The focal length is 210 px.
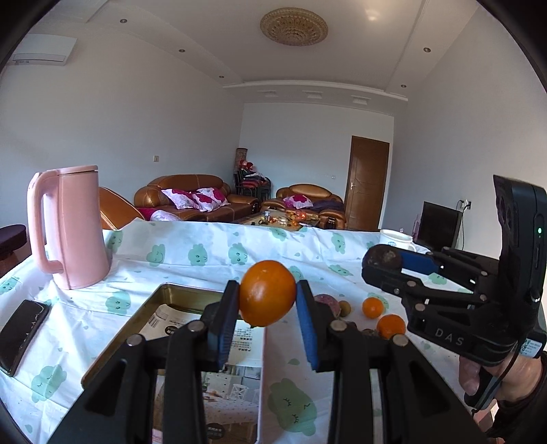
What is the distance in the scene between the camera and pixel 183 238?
45.5 cm

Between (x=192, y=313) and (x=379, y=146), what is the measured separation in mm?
4744

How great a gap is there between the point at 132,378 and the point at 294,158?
15.360ft

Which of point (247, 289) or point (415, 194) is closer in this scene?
point (247, 289)

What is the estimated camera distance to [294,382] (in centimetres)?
17.9

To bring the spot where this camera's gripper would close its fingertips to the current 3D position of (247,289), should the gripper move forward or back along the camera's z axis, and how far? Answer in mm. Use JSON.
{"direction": "back", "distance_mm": 19}

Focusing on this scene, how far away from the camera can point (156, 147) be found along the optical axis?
2.452 meters

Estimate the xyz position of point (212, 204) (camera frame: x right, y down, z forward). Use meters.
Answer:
(-0.780, -0.421, 2.872)

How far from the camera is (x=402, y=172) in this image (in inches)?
120.64

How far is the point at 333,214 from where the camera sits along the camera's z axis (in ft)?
11.204

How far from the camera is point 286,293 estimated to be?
111 mm

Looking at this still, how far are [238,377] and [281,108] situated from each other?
5.040 metres

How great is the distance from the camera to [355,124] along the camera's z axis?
3.799 metres

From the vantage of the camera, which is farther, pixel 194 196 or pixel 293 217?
pixel 194 196

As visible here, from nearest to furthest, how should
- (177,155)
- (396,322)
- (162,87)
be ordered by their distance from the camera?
(396,322) < (162,87) < (177,155)

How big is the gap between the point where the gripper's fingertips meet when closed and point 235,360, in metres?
0.134

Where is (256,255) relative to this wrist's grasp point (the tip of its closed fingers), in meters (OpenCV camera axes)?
(-0.025, 0.017, 0.353)

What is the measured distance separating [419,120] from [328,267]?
3245 millimetres

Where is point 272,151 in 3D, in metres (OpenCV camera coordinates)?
(0.121, -1.858, 4.468)

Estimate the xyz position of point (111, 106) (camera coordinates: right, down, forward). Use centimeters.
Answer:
(-180.5, -146.9, 156.1)

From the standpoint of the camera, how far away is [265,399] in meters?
0.156

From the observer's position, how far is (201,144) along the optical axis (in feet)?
11.101

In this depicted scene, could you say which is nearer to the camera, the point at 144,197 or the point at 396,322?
the point at 396,322

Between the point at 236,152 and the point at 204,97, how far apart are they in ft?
5.505

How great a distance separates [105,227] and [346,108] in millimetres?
4764

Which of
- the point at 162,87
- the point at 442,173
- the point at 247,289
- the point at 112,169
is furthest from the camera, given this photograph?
the point at 162,87

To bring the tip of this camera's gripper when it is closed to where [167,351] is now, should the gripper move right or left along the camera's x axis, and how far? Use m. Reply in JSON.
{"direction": "left", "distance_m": 0.036}
